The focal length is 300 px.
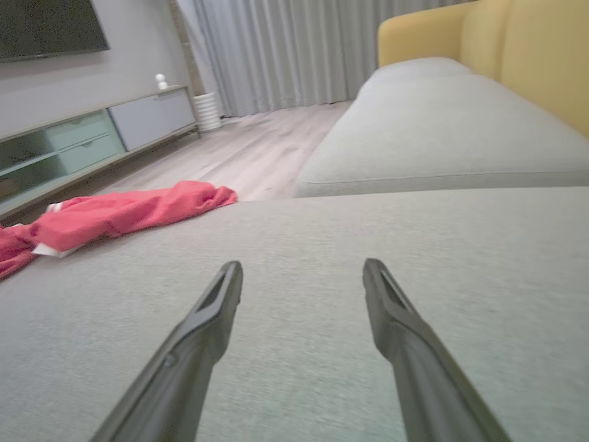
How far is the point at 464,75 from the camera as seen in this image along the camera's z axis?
4.041 ft

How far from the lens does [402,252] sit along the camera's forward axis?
26.5 centimetres

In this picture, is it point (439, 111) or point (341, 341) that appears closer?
point (341, 341)

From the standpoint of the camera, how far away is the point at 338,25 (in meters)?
3.364

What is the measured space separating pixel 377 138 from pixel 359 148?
5.0cm

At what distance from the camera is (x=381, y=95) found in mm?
1126

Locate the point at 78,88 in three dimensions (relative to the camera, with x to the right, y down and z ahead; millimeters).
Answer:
(-1625, -999, 2321)

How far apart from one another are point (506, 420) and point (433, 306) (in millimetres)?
78

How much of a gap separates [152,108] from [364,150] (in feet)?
8.242

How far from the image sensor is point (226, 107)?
418.2 cm

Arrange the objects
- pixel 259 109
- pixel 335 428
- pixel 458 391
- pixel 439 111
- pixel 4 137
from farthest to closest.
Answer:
pixel 259 109
pixel 4 137
pixel 439 111
pixel 335 428
pixel 458 391

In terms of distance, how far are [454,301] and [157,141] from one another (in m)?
2.869

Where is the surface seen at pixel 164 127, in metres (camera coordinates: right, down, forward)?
(-1.142, -0.821, 2.736)

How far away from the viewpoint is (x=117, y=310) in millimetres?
268

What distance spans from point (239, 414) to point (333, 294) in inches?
4.14

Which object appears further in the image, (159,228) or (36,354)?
(159,228)

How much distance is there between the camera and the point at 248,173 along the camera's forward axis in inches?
74.15

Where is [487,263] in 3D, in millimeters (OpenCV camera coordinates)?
(153, 33, 234)

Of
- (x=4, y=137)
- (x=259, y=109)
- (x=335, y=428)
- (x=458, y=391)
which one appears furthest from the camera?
(x=259, y=109)

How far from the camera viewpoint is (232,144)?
266.8cm

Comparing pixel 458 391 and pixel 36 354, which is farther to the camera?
pixel 36 354

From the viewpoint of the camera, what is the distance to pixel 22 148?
1.844m

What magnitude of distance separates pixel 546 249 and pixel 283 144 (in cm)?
219.3
